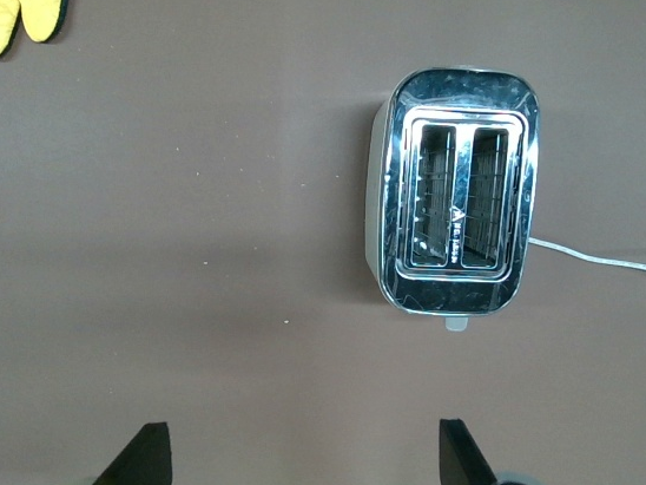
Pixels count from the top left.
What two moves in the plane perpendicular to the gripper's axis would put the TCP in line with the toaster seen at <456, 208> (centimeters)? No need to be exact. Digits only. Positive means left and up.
-13, 8
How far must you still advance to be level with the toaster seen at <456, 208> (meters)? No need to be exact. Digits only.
0.30
